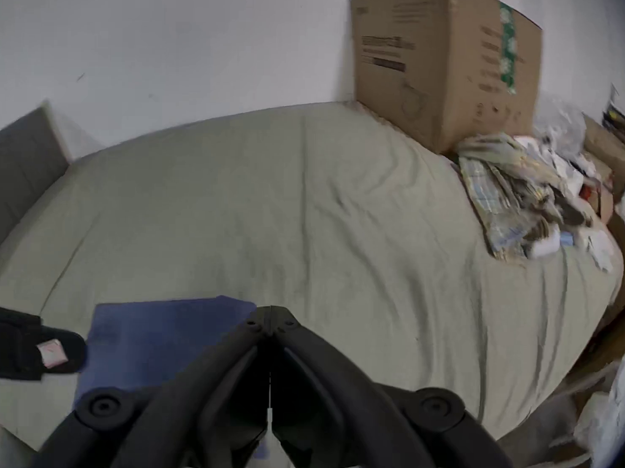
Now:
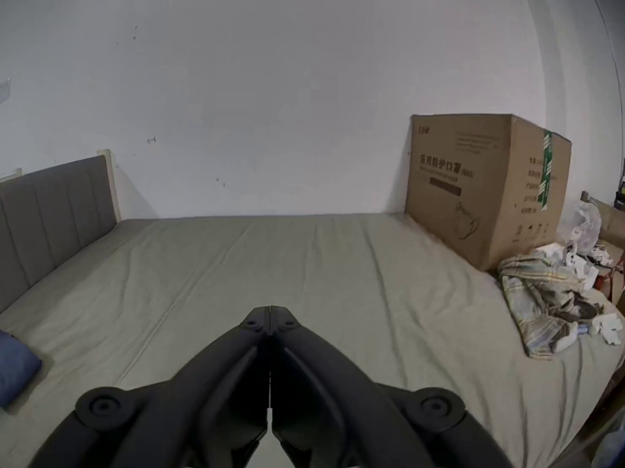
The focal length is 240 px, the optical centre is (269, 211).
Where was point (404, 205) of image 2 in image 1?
[353, 93]
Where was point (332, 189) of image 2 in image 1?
[269, 83]
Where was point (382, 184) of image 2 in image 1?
[325, 71]
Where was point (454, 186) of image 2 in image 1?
[397, 63]
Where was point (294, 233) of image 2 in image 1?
[226, 130]
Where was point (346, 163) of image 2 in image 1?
[280, 54]
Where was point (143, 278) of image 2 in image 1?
[81, 203]
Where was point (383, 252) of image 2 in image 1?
[317, 135]
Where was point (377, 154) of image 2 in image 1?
[315, 41]
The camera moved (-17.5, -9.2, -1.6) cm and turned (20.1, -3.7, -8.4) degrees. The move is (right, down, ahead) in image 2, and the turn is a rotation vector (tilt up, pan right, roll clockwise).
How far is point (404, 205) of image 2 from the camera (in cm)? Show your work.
In image 1: (353, 93)
Lens distortion: too large to triangulate
Estimated depth ≈ 113.3 cm
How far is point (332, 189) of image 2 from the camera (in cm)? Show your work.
In image 1: (269, 83)
Lens distortion: too large to triangulate
Estimated depth ≈ 110.9 cm
